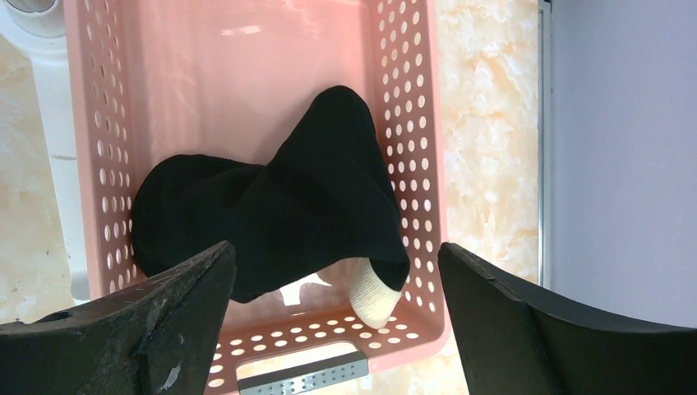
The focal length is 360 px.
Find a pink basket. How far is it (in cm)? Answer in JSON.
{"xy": [199, 74], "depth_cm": 26.4}
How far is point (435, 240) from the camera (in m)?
0.251
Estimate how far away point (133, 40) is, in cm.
24.6
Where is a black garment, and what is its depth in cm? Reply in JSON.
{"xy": [303, 211], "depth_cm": 21.4}
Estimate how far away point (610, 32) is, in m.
0.395
